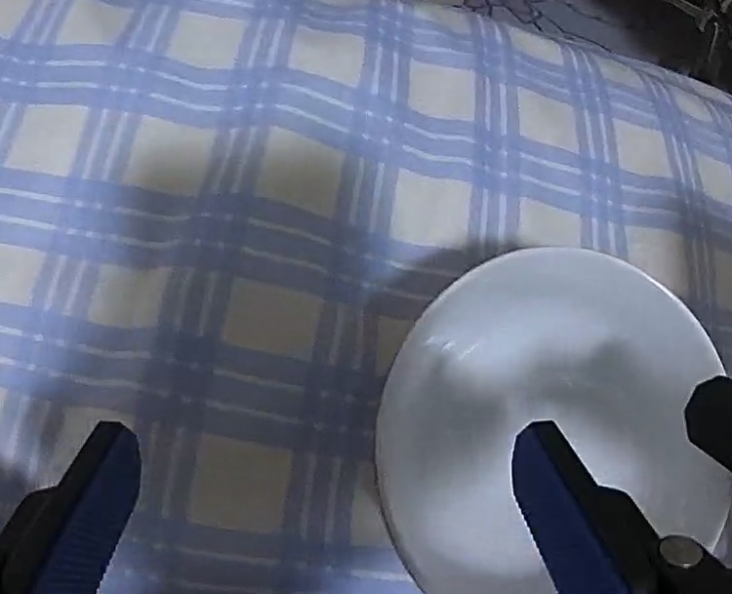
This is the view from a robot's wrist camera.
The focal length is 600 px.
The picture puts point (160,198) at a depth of 8 inches.
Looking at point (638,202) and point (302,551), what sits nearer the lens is point (302,551).
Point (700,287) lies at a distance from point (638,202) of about 2 inches.
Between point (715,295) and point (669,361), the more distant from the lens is point (715,295).
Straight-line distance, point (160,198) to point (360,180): 3 inches.
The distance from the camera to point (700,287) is 9 inches.
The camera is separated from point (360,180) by 9 inches.
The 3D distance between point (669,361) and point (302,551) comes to 5 inches.
